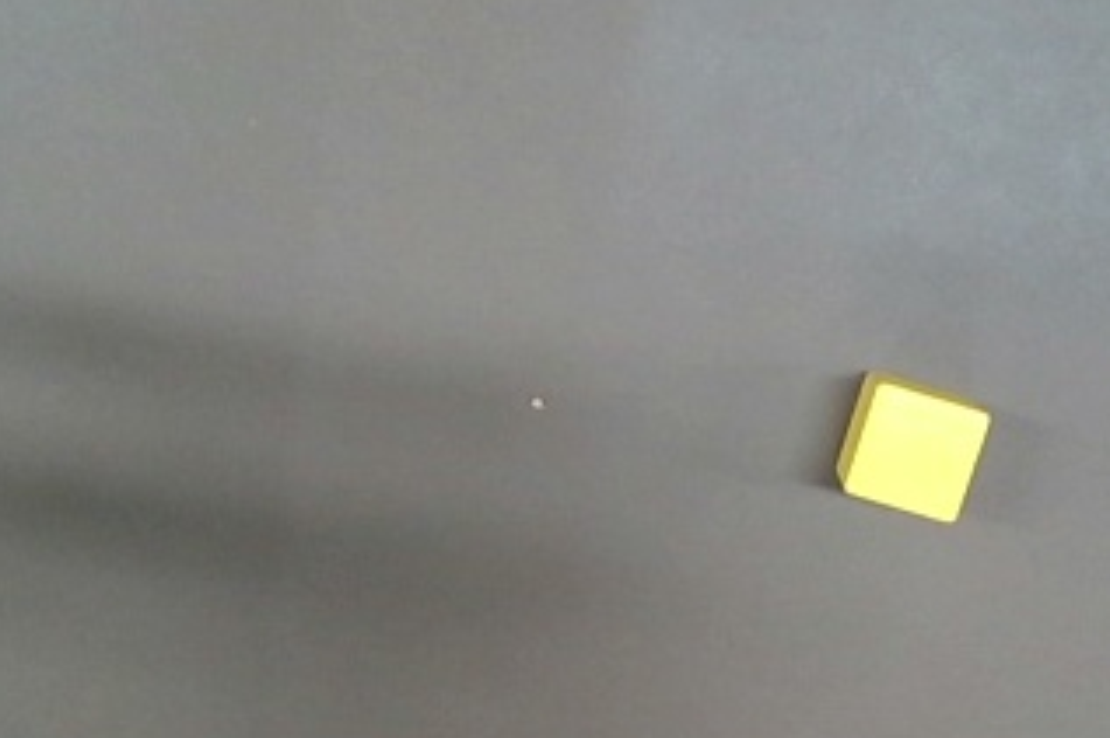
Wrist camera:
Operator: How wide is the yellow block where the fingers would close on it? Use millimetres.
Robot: Measured across, the yellow block comes to 55 millimetres.
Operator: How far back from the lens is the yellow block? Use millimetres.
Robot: In camera coordinates, the yellow block has a depth of 565 millimetres.
